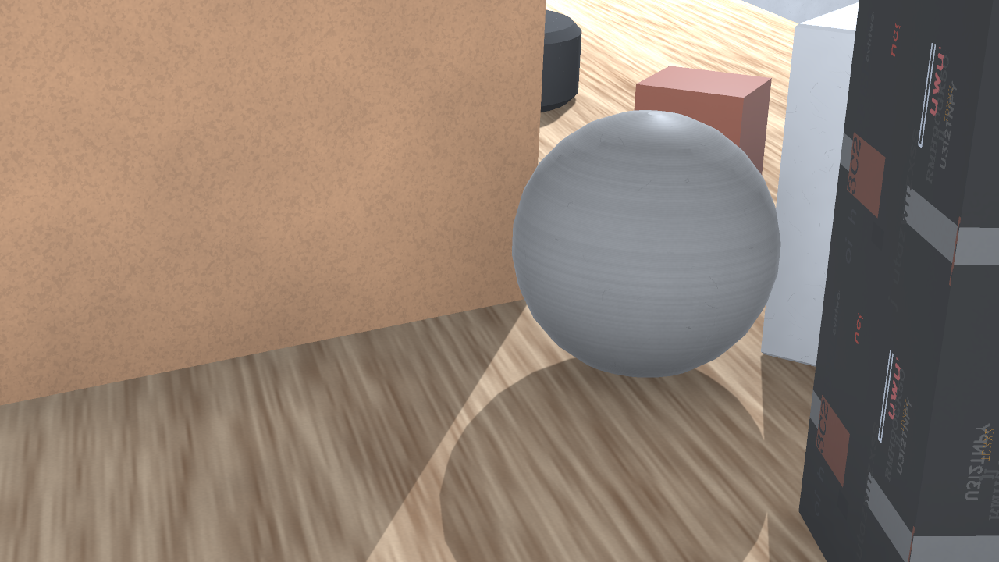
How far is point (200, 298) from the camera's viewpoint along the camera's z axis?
0.371 metres

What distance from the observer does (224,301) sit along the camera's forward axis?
0.375 metres

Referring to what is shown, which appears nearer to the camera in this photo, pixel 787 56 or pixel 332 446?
pixel 332 446

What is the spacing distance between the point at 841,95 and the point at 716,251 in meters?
0.056

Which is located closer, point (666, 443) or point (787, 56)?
point (666, 443)

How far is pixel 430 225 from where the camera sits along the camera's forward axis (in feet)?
1.326

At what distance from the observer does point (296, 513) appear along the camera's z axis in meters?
0.305

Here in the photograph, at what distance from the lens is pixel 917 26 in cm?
24.8

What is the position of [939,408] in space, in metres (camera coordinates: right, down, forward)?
(0.071, 0.020, 0.240)

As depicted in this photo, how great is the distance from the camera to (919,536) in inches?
9.75

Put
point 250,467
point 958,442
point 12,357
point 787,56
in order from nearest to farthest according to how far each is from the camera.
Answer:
point 958,442
point 250,467
point 12,357
point 787,56

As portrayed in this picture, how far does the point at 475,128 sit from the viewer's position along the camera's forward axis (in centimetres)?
40.3

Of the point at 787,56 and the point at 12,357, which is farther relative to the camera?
the point at 787,56

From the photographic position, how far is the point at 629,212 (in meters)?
0.343

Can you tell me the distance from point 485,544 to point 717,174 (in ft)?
0.353

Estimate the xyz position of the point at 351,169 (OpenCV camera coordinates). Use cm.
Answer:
(-3.8, -2.9, 38.5)

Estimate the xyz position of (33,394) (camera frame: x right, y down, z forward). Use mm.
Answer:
(-110, 27, 353)

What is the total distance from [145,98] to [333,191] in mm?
57

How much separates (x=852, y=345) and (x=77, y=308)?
18.1 cm

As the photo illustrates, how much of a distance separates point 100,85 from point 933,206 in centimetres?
19.2

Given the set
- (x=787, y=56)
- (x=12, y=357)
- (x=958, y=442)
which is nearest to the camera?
(x=958, y=442)

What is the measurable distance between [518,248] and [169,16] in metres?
0.099

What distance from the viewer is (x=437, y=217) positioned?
0.405m
